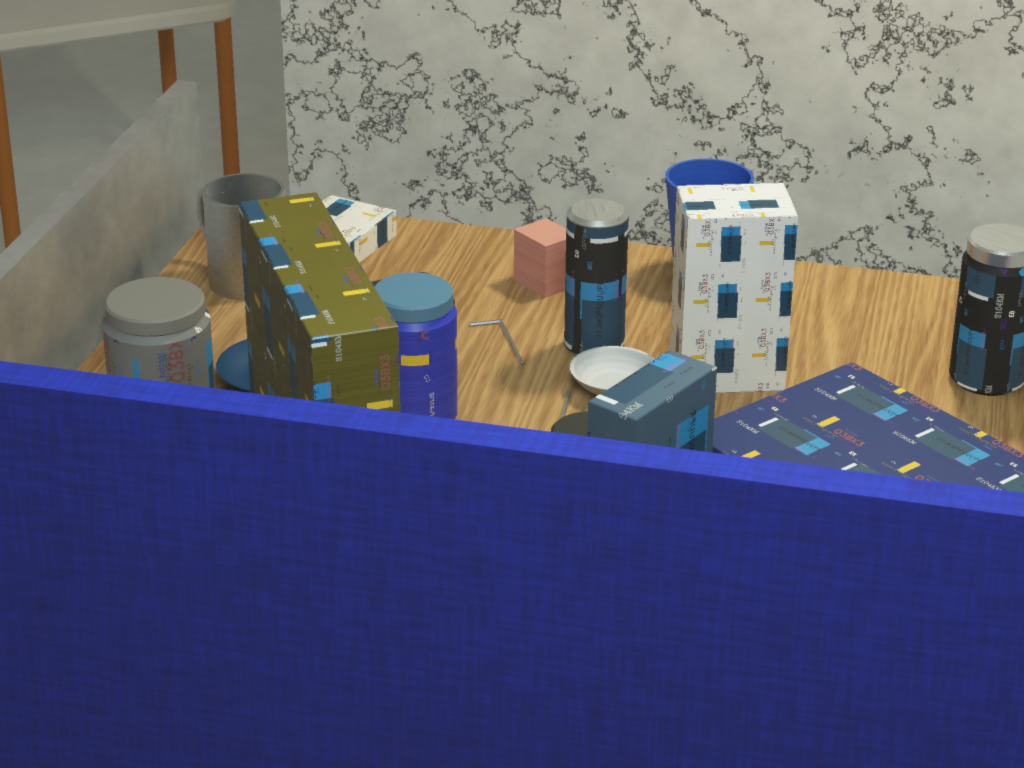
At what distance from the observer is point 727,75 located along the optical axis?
2.266m

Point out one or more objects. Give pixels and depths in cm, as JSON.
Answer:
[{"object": "hex key", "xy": [506, 333], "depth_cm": 196.2}, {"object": "box", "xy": [734, 282], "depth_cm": 182.6}]

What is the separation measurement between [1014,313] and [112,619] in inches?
37.64

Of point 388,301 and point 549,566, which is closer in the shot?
point 549,566

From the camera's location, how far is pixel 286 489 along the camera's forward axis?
1.059 meters

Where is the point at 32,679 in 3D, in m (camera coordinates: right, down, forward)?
(-0.251, 0.155, 1.158)

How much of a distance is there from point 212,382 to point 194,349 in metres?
0.049

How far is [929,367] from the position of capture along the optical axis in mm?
1918

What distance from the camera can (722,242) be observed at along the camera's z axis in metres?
1.807

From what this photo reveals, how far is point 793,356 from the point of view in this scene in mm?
1934

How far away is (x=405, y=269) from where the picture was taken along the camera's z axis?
207.9cm

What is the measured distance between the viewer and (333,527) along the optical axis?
106.3 centimetres

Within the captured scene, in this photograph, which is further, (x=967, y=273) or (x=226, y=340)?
(x=226, y=340)

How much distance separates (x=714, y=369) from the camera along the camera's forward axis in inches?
59.91

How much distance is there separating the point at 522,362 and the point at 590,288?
9.0 cm

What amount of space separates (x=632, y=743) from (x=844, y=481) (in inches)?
7.20

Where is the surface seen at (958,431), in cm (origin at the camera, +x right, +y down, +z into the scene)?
(34.0, 3.6, 168.5)
